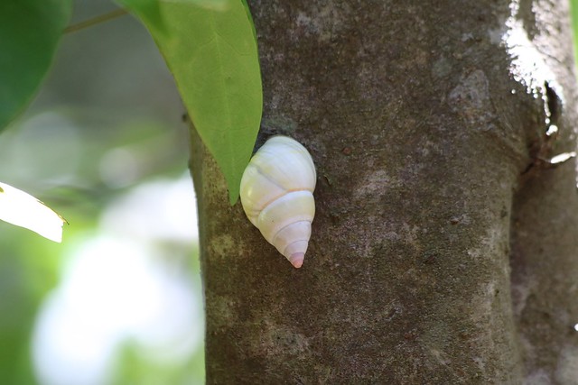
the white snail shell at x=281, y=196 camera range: 16 inches
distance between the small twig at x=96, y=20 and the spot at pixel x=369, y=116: 5 inches
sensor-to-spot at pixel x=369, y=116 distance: 17 inches
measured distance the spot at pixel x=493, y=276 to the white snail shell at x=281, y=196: 3 inches
